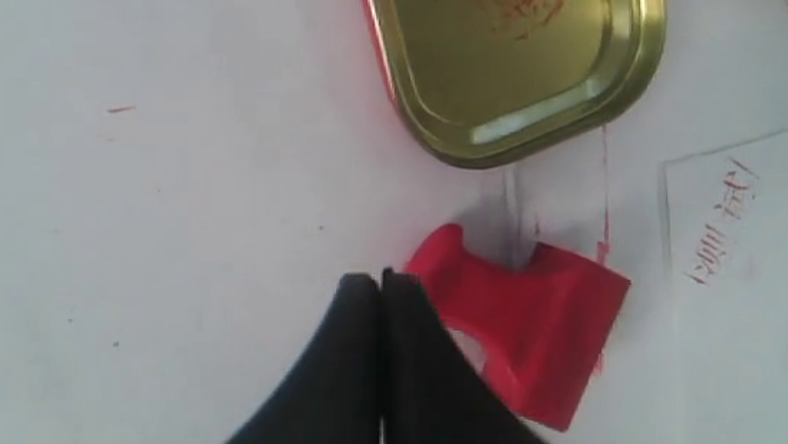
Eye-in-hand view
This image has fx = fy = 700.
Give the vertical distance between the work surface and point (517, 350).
It's 0.016 metres up.
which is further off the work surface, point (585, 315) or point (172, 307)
It's point (585, 315).
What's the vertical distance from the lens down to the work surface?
The camera is at 0.153 metres.
